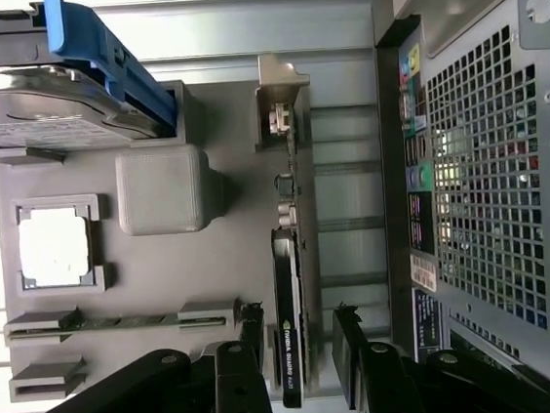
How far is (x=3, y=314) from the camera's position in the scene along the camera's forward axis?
274mm

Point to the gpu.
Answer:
[289,309]

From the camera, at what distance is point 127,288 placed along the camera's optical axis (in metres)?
0.264

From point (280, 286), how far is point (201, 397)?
0.328ft

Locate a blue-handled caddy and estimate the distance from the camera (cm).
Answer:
[104,59], 12.1 cm

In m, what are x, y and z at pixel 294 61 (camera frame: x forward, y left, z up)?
(0.268, -0.013, 0.101)

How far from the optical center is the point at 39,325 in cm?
24.0

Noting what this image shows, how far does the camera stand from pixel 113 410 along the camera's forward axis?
7.9 cm

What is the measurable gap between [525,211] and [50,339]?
268 mm

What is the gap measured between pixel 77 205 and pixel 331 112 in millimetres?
182

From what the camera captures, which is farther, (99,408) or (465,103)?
(465,103)

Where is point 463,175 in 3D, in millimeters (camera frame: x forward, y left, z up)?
(183, -91, 15)

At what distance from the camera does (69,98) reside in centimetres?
13.3

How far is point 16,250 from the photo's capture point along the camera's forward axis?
0.847 ft

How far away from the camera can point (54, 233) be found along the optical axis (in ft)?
0.813

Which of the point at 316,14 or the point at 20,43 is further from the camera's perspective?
the point at 316,14

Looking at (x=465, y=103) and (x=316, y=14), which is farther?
(x=316, y=14)

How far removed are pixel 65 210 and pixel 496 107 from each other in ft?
0.815

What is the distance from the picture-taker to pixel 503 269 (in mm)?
154
